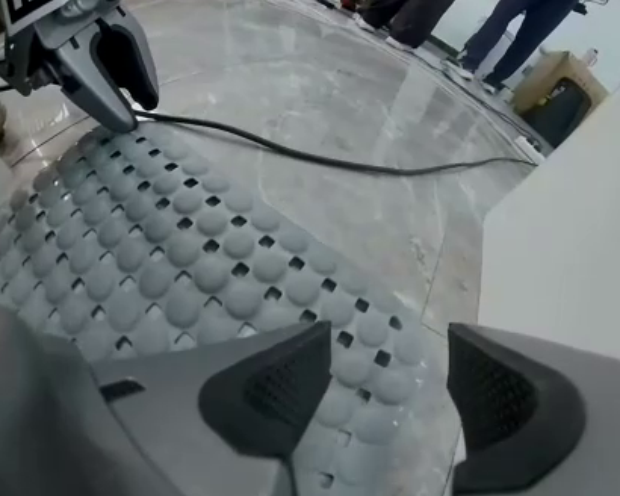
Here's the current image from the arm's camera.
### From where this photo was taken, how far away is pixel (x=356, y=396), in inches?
5.5 in

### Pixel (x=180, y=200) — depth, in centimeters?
18.3 cm

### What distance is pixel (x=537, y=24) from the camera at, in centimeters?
46.2 cm

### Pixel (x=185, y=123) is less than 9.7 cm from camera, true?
No

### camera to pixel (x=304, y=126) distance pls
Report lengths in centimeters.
26.5 cm

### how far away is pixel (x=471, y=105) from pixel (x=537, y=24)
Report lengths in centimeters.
93.4 cm

